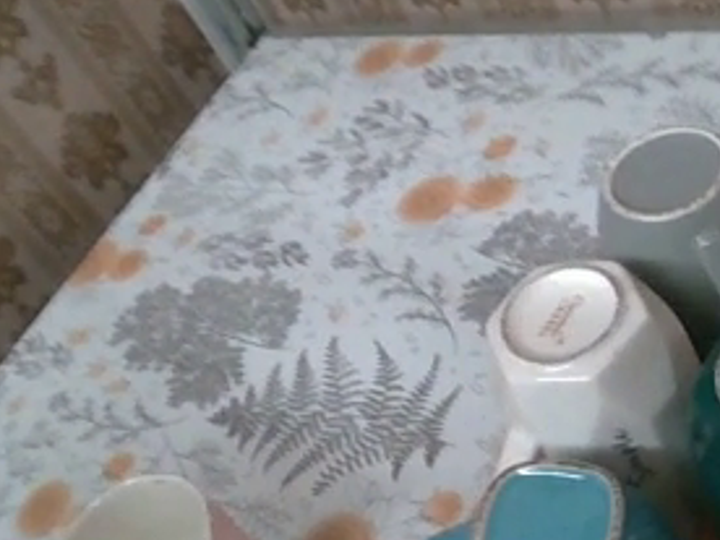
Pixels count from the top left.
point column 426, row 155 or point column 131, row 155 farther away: point column 131, row 155
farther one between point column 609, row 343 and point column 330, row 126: point column 330, row 126
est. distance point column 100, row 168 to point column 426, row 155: 0.33 metres
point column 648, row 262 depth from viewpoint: 0.42 metres
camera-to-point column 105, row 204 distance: 0.88 metres
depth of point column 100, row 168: 0.87 metres
